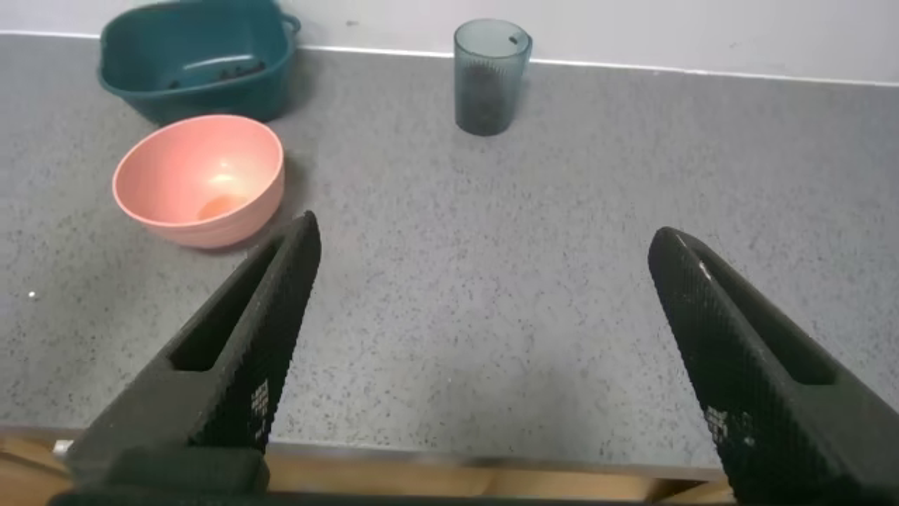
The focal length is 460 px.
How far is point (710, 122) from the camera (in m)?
0.602
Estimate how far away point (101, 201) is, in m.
0.481
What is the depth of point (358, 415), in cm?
35.3
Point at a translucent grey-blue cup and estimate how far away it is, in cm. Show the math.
Location: (495, 44)
Edge pixels: (455, 78), (520, 78)
Apparent span = 520 − 455 = 65 px
Actual span ≈ 7.3 cm
Depth = focal length × actual span ÷ apparent span = 460 × 7.3 ÷ 65 = 51.7 cm
